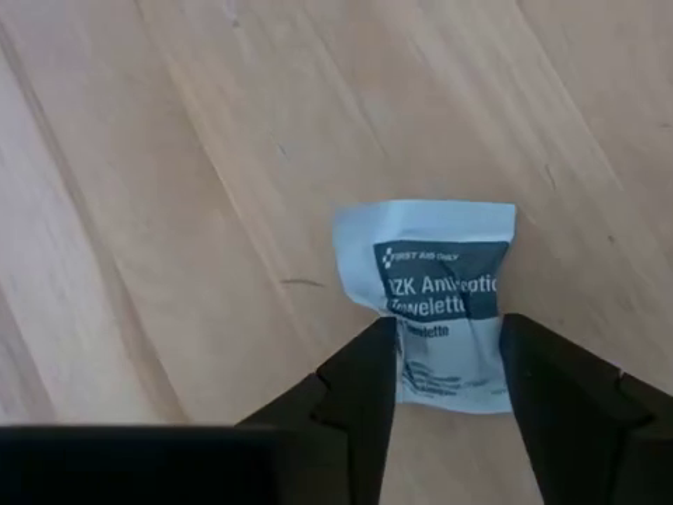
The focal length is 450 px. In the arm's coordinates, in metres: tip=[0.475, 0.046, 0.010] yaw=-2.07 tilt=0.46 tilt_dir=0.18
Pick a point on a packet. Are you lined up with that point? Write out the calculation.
Packet: at (439, 305)
Going straight down, the gripper lands at: (447, 331)
Gap right in the picture ~ -0.002 m
Gap up in the picture ~ 0.007 m
Picture right, in the arm's axes = (cos(yaw), sin(yaw)) = (cos(-2.07), sin(-2.07)) = (-0.479, -0.878)
Picture up, in the arm's axes = (-sin(yaw), cos(yaw)) = (0.878, -0.479)
Move = gap right * picture right + gap up * picture up = -0.002 * (-0.479, -0.878) + 0.007 * (0.878, -0.479) = (0.007, -0.002) m
New position = tip + move = (0.475, 0.046) + (0.007, -0.002) = (0.482, 0.044) m
Length of the move = sqrt(0.007**2 + (-0.002)**2) = 0.007 m
Lined up (within 0.02 m)? 0.007 < 0.02, so yes
